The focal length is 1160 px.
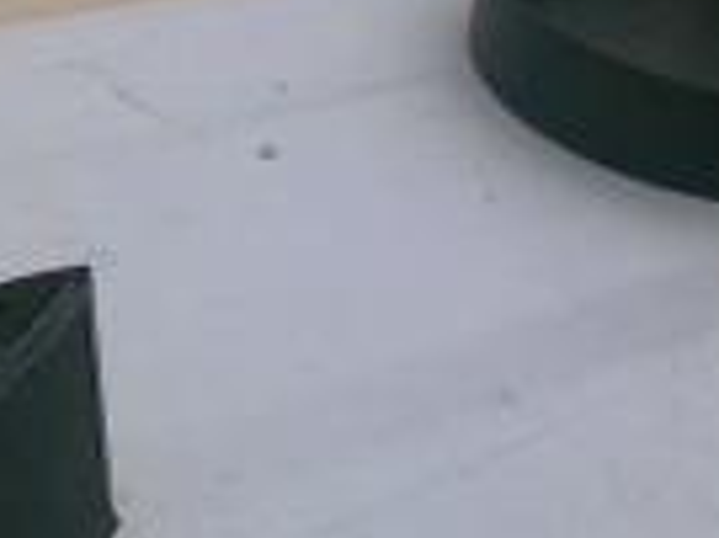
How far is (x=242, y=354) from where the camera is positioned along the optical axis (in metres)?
0.243

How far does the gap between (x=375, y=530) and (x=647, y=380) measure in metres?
0.073

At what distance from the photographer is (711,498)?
0.715ft

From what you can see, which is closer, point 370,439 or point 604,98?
point 370,439

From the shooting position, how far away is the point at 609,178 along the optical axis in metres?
0.305

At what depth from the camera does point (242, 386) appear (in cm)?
23.5

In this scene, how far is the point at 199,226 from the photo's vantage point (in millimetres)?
276

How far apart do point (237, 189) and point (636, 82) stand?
0.338 feet

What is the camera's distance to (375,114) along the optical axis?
0.323 meters

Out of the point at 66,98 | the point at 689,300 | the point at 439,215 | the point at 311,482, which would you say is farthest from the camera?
the point at 66,98

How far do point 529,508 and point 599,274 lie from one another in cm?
7.6

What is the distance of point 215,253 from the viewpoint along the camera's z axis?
269 mm

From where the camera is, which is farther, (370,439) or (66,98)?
(66,98)

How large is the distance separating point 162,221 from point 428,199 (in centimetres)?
6.6

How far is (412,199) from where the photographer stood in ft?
0.957

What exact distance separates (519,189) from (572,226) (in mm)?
19

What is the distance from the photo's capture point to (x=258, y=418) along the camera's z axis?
22.8 centimetres

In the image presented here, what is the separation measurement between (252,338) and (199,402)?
0.022m

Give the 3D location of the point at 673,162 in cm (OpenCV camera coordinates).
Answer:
(8.1, -2.7, 29.7)

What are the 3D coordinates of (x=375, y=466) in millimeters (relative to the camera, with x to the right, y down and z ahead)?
(3, 38, 220)

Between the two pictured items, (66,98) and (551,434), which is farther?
(66,98)

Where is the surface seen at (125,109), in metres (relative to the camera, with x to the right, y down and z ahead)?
(-0.063, -0.043, 0.316)

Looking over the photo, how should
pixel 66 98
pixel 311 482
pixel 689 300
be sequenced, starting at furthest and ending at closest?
1. pixel 66 98
2. pixel 689 300
3. pixel 311 482
